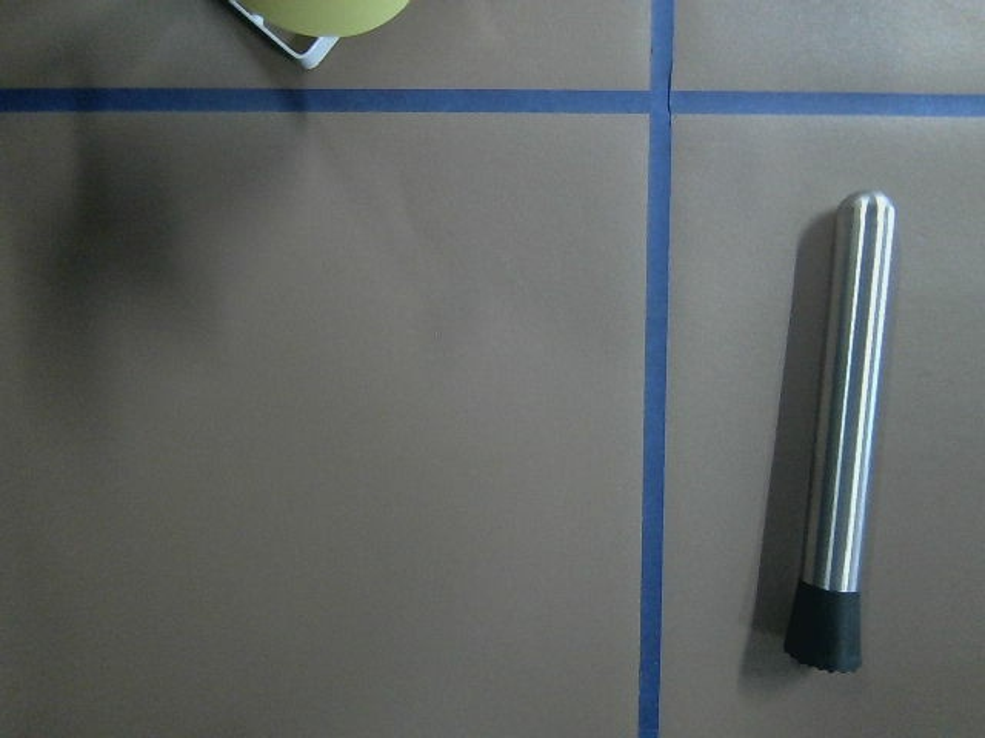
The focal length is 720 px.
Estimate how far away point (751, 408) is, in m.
0.328
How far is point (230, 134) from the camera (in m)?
0.312
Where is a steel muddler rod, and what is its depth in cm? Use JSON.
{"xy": [825, 618], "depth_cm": 31.4}
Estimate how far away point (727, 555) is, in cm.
33.3
